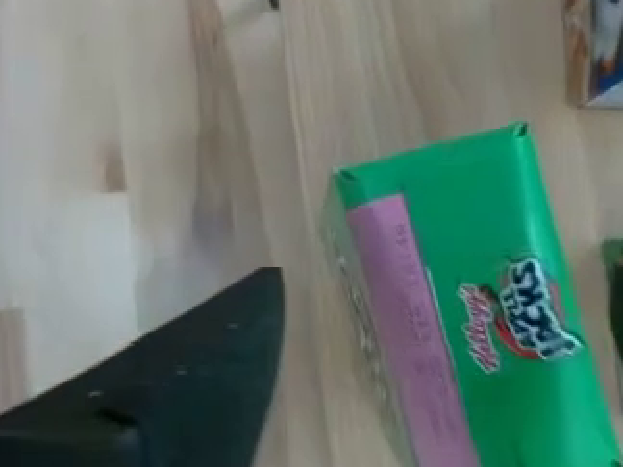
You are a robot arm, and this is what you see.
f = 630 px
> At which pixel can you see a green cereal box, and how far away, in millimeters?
[470, 327], 119 millimeters
